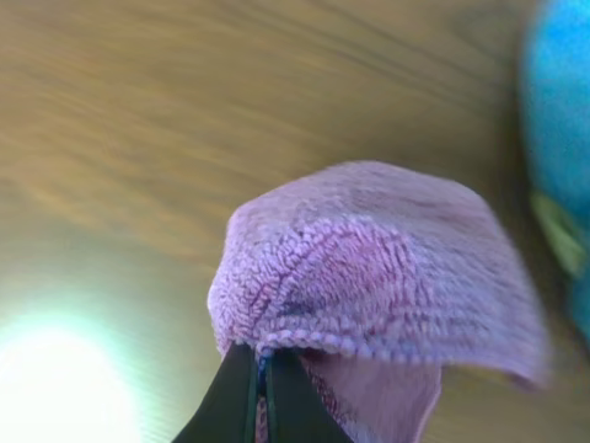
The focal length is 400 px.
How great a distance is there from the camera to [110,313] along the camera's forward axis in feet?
0.90

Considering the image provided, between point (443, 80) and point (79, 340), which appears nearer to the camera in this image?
point (79, 340)

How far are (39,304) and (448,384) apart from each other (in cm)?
29.8

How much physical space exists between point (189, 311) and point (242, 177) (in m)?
0.11

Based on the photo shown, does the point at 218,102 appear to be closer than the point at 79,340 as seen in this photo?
No

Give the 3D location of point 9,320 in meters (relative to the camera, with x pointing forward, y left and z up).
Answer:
(0.266, 0.206, -0.072)

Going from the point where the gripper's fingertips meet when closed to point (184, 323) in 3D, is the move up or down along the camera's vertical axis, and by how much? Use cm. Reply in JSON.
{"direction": "down", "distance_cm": 3.9}

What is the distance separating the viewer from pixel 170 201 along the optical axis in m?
0.29

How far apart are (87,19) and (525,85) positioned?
1.150 ft

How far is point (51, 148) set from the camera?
28.6 centimetres

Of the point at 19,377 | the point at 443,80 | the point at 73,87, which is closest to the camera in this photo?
the point at 19,377

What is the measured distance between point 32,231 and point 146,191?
0.294 feet

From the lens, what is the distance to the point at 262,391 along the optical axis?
7.2 centimetres

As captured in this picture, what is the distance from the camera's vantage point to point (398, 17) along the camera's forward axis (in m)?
0.33

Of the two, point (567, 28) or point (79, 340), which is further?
point (567, 28)

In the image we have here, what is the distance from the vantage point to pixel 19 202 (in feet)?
0.91

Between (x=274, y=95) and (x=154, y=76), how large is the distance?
96 millimetres

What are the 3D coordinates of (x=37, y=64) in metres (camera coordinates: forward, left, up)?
(0.293, 0.203, 0.124)

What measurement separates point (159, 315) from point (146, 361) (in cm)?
3.3

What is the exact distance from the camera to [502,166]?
0.32 metres

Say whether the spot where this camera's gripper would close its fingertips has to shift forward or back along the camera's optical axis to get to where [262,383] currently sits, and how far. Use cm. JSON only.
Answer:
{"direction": "back", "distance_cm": 2.1}

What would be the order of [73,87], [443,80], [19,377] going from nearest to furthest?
[19,377] < [73,87] < [443,80]

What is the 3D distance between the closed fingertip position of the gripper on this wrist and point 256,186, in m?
0.21

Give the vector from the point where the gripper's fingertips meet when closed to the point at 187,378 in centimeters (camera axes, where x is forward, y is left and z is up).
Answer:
(18.1, 6.6, -7.7)

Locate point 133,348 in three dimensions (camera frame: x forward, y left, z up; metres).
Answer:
(0.274, 0.115, -0.091)

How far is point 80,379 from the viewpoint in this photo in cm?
26.7

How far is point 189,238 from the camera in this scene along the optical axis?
0.947 ft
